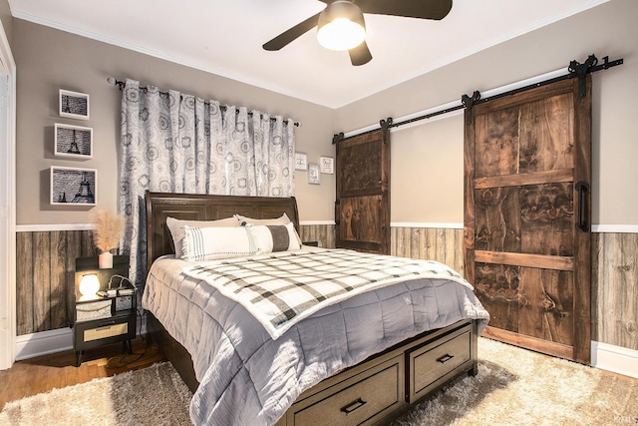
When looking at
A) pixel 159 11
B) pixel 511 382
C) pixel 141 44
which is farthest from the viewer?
pixel 141 44

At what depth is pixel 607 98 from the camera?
2.35 meters

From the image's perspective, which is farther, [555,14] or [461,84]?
[461,84]

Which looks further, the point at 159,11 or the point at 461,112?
the point at 461,112

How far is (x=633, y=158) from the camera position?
2.24 m

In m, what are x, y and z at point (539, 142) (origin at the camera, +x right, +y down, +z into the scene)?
(1.81, -0.58, 2.66)

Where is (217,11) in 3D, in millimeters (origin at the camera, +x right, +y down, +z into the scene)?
(-794, -1579, 2547)

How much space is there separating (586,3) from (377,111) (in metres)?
2.09

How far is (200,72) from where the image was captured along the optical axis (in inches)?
135

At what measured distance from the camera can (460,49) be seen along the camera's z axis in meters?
3.14

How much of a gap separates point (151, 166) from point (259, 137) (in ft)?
3.96

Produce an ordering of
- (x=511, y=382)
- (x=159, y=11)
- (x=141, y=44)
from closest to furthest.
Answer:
(x=511, y=382) → (x=159, y=11) → (x=141, y=44)

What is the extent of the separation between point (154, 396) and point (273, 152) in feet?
8.80

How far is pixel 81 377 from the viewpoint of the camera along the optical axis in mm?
2193

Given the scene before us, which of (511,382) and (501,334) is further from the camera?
(501,334)

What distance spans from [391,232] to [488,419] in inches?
92.8

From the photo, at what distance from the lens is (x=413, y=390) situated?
5.70ft

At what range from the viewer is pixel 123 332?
8.25 feet

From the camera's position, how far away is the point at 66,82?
271cm

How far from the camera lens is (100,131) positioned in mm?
2854

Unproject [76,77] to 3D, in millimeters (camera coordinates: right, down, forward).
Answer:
(-2060, -1151, 2756)

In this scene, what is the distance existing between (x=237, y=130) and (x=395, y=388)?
2933 millimetres

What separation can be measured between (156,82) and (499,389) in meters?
3.77
